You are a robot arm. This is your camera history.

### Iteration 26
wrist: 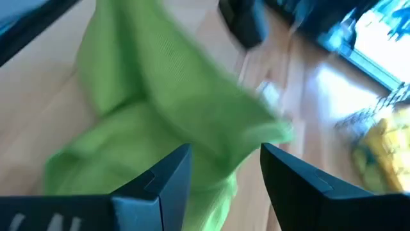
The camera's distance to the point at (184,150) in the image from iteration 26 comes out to 0.09 meters.
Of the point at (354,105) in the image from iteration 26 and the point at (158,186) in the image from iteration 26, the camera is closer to the point at (158,186) in the image from iteration 26.

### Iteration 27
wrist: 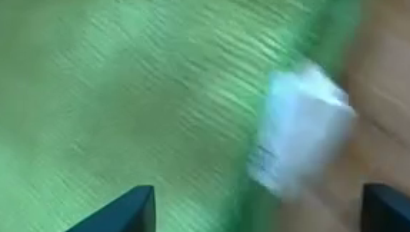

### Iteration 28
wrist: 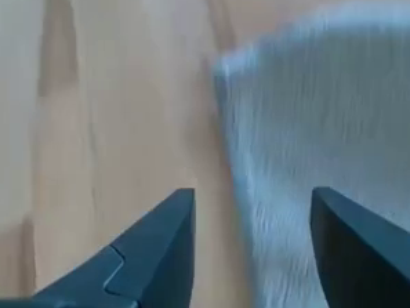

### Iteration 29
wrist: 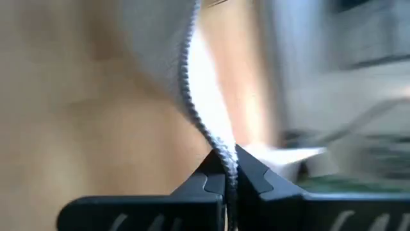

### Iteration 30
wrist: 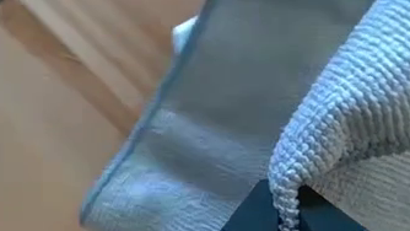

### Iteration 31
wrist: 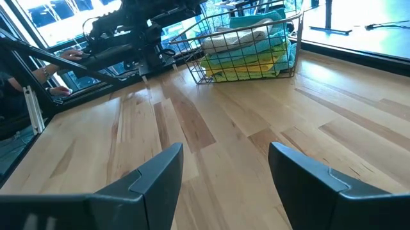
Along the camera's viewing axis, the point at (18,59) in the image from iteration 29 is 0.24 meters out.
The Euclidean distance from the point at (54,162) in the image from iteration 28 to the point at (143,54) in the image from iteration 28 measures 0.08 meters.
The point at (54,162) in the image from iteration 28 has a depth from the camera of 0.25 meters.
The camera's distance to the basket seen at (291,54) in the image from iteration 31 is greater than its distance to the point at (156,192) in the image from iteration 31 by 0.40 meters.
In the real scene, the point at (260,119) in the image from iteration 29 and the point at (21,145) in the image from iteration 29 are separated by 0.43 meters, point to point.
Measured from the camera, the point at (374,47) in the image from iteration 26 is 0.56 meters away.
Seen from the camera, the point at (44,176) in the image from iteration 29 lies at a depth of 0.25 meters.
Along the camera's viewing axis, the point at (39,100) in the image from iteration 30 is 0.20 meters out.
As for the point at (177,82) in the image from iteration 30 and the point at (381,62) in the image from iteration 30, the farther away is the point at (177,82) in the image from iteration 30.
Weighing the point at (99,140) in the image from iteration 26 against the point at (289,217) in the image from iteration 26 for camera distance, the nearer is the point at (289,217) in the image from iteration 26.
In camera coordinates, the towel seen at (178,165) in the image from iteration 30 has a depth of 0.18 meters.
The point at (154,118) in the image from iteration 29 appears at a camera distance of 0.34 meters.
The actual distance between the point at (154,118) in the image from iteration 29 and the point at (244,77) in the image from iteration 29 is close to 0.23 meters.
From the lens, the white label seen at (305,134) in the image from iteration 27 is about 0.11 meters away.
